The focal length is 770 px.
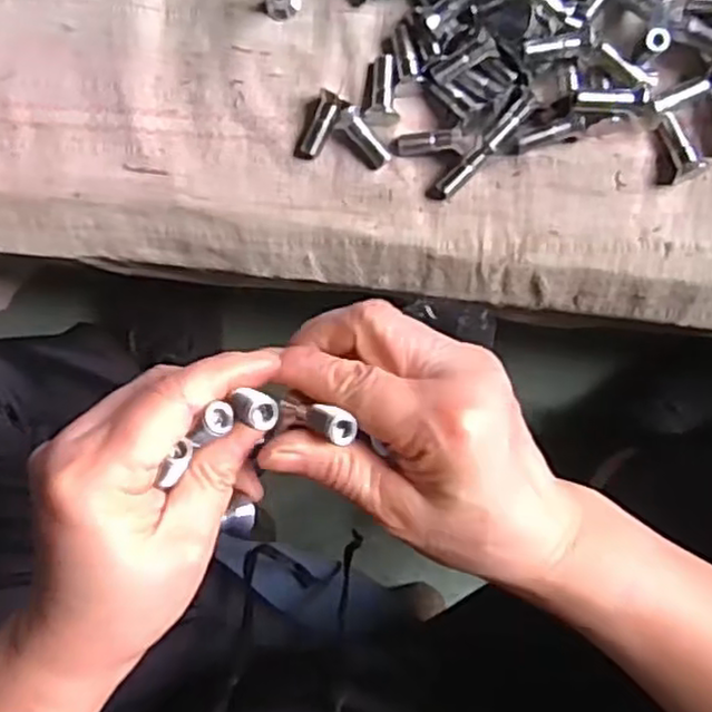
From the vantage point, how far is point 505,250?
1.405 feet

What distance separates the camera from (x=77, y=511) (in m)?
0.232

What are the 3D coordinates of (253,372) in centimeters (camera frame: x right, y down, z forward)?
(-3.6, 0.6, 26.6)

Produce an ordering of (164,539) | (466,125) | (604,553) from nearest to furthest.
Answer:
(164,539) → (604,553) → (466,125)

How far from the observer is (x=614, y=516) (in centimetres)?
29.7

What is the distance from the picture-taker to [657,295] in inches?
17.42

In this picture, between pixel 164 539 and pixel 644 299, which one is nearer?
pixel 164 539

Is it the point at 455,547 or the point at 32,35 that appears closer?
the point at 455,547

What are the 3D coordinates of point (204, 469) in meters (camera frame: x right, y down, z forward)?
(-0.052, 0.039, 0.262)

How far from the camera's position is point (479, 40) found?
408mm

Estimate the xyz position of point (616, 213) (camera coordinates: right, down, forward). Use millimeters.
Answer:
(141, -77, 426)

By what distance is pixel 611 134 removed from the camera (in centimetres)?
42.4

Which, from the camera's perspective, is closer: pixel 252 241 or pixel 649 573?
pixel 649 573

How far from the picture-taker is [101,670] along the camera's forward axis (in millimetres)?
254

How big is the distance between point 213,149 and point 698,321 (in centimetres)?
29.6

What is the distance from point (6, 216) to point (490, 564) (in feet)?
1.151

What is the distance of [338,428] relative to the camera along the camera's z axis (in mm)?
261

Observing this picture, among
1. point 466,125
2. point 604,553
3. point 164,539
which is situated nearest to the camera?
point 164,539

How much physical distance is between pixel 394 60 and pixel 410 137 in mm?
43

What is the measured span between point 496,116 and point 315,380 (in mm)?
224

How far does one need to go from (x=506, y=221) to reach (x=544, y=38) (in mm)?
94

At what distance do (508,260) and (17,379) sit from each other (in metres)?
0.297

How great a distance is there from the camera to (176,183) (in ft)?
1.442
